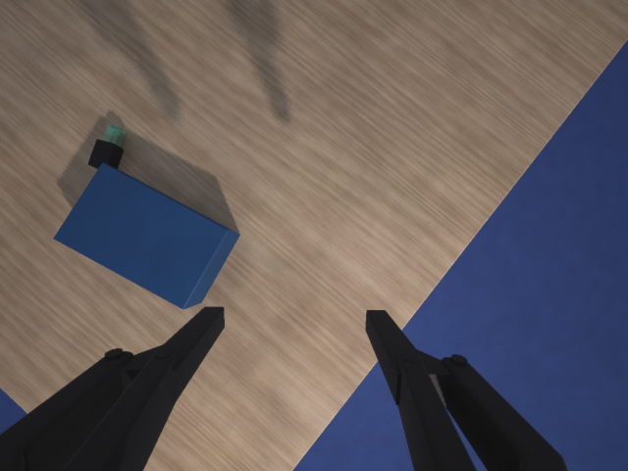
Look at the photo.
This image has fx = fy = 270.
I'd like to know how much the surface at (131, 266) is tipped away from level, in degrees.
roughly 0 degrees
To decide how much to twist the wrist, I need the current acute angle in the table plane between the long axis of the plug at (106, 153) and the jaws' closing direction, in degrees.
roughly 77 degrees
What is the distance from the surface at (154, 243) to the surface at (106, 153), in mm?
roughly 95 mm
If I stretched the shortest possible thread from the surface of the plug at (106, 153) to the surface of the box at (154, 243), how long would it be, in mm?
roughly 13 mm
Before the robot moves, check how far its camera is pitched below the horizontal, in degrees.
roughly 84 degrees
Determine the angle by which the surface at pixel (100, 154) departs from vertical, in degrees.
roughly 90 degrees
